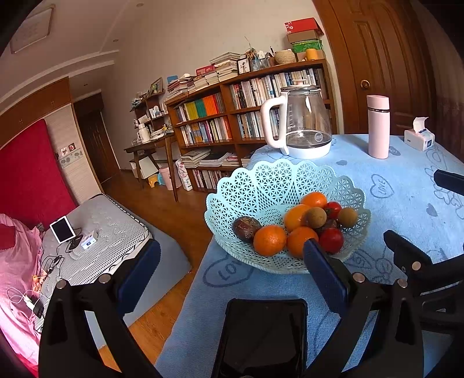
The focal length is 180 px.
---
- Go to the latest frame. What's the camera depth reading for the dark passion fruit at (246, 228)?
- I'd say 216 mm.
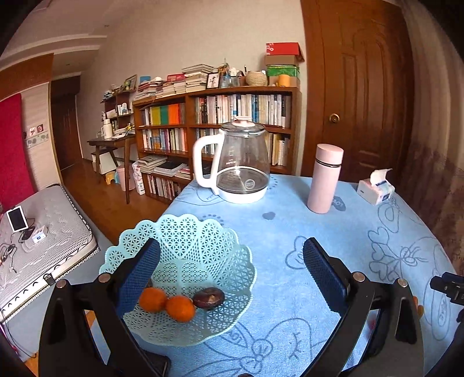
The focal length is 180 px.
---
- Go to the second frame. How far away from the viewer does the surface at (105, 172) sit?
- Around 2439 mm.
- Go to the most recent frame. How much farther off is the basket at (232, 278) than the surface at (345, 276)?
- The basket at (232, 278) is 166 mm farther back.
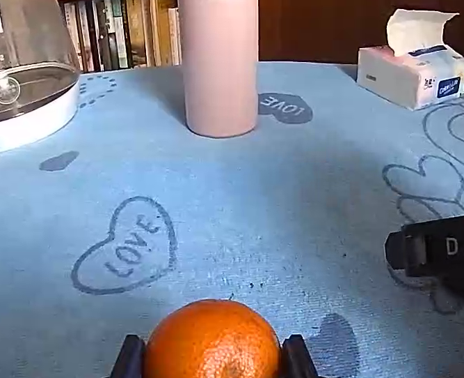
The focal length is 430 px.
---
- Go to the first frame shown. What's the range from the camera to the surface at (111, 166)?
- The depth is 4593 mm.
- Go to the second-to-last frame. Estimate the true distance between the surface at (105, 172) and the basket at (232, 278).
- Approximately 3064 mm.
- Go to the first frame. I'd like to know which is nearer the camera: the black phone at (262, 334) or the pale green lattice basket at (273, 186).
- That would be the black phone.
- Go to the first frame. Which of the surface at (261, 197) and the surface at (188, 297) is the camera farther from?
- The farther one is the surface at (261, 197).
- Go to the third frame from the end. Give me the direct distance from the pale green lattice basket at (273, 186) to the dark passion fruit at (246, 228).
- approx 114 mm
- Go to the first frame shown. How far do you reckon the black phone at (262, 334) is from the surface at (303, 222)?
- It's about 133 mm.
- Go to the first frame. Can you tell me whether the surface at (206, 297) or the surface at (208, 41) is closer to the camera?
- The surface at (206, 297) is nearer the lens.
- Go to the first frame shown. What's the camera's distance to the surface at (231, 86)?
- Looks like 1277 mm.
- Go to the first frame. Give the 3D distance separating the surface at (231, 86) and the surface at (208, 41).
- They're about 658 mm apart.
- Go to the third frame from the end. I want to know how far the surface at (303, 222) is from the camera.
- Approximately 196 mm.
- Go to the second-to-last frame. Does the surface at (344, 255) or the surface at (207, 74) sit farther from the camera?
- The surface at (207, 74) is further away.
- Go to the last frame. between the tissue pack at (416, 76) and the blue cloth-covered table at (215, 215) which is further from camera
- Looks like the tissue pack.
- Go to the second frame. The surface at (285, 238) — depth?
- Roughly 331 mm.
